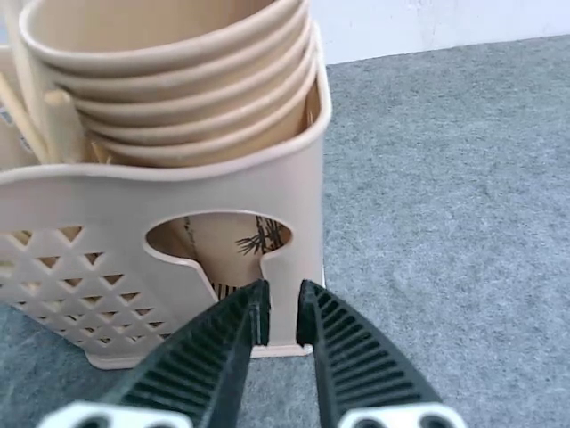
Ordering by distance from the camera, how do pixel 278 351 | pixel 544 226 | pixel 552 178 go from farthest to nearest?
pixel 552 178 → pixel 544 226 → pixel 278 351

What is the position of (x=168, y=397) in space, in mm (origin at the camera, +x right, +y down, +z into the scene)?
(-26, 37, 81)

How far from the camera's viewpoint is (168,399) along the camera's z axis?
0.263 feet

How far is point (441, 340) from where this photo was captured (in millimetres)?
227

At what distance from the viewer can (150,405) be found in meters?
0.08

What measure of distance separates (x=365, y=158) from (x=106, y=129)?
0.26 m

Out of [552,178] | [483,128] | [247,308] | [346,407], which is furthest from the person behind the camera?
[483,128]

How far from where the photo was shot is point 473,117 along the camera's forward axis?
370 mm

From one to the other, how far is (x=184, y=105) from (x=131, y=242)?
0.06 metres

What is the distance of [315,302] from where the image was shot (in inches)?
4.63

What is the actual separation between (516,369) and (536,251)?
87mm

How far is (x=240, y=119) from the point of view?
11.2 cm

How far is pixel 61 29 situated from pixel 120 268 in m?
0.08

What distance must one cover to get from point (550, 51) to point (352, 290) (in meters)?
0.39

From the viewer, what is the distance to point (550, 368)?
8.33 inches

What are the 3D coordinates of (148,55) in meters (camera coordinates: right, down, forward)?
(-0.034, -0.036, 0.093)

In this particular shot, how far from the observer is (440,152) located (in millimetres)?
341

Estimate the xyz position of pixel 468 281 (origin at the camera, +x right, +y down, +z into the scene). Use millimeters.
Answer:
(108, 42, 252)

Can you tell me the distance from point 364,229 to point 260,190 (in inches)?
6.97

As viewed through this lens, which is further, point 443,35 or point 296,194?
point 443,35

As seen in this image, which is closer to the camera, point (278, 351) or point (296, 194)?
point (296, 194)

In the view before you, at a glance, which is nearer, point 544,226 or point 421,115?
point 544,226

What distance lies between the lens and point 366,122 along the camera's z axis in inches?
14.88
